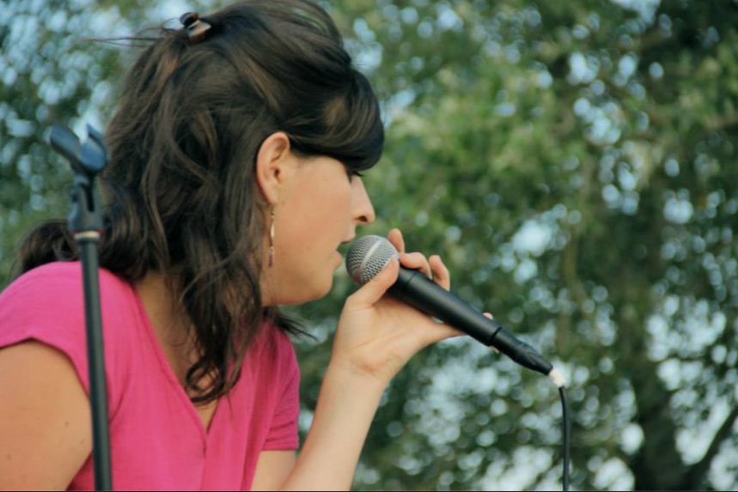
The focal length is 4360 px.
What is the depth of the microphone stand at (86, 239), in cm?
370.8
